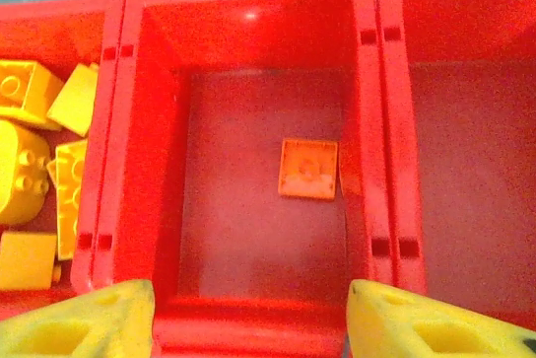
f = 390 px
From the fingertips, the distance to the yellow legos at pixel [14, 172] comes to 7.8 in.
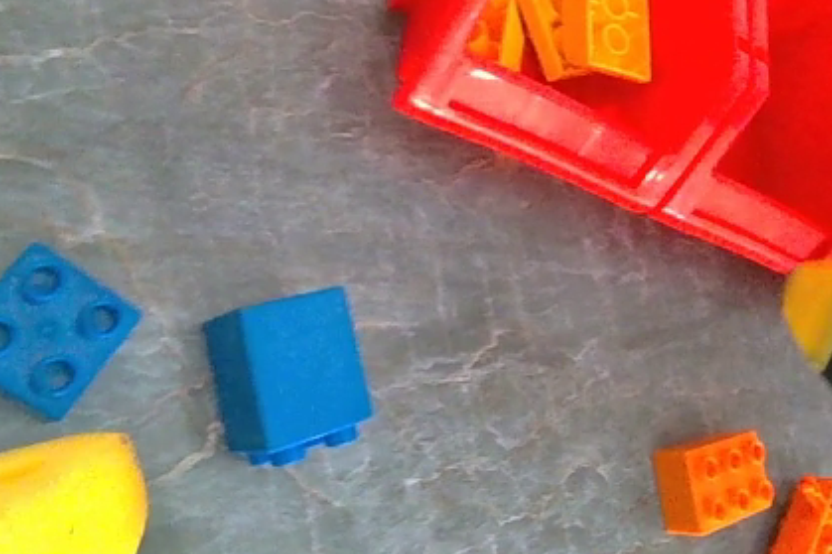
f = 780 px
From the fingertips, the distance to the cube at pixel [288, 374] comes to 5.1 in.
